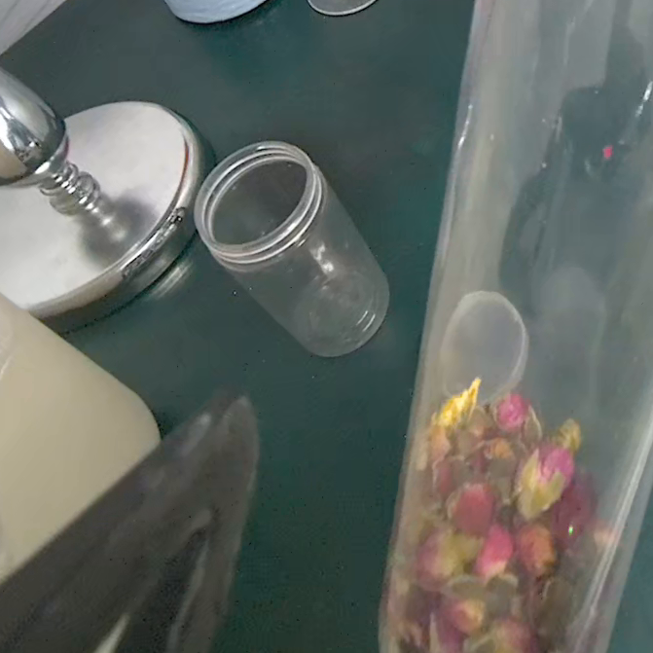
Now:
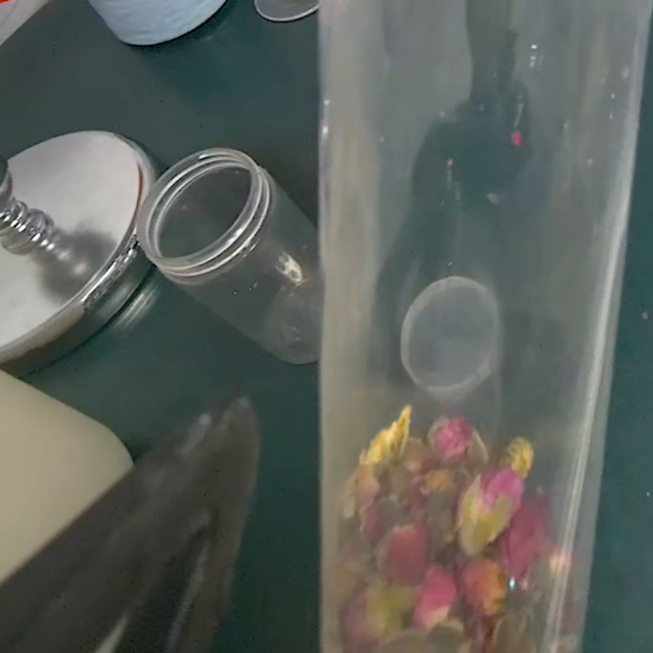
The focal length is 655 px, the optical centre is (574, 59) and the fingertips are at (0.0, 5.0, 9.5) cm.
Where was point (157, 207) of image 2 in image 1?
[213, 191]
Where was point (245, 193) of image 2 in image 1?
[299, 188]
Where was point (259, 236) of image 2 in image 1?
[308, 232]
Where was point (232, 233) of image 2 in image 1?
[285, 226]
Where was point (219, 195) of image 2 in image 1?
[269, 186]
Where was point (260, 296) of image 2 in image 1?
[291, 283]
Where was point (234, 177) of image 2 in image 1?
[285, 170]
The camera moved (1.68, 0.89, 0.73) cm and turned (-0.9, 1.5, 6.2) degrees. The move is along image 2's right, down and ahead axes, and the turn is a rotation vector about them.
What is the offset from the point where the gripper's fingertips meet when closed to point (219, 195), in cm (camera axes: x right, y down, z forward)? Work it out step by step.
Match in image 1: (269, 186)
Lens distortion: small
Without the rotation = (269, 186) rotated by (0.9, -1.5, -6.2) degrees = (264, 210)
Parallax in x = 264 − 219 = 45 px
Pixels from centre = 264 − 574 = -310 px
Depth = (focal length × move right − pixels from centre × move ahead) / parallax = (655 × 1.68 − (-310) × 0.73) / 45 = (1100.4 − (-226.3)) / 45 = 1326.7 / 45 = 29.5 cm
Right of the camera ≈ -16.0 cm
Down from the camera ≈ 5.8 cm
From the fingertips = (right, down, depth) − fingertips = (-16.0, 5.8, 29.5) − (0.0, 5.0, 9.5) = (-16.0, 0.8, 20.0) cm
Is that point where the fingertips would close? no
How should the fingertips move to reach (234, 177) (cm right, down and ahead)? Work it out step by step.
Match in image 1: (285, 170)
Lens distortion: small
Without the rotation = (285, 170) rotated by (0.9, -1.5, -6.2) degrees = (279, 192)
Parallax in x = 279 − 234 = 45 px
Pixels from centre = 279 − 574 = -295 px
Depth = (focal length × move right − pixels from centre × move ahead) / parallax = (655 × 1.68 − (-295) × 0.73) / 45 = (1100.4 − (-215.35)) / 45 = 1315.75 / 45 = 29.2 cm
Right of the camera ≈ -15.1 cm
Down from the camera ≈ 5.0 cm
From the fingertips = (right, down, depth) − fingertips = (-15.1, 5.0, 29.2) − (0.0, 5.0, 9.5) = (-15.1, 0.0, 19.7) cm
Is that point where the fingertips would close? no
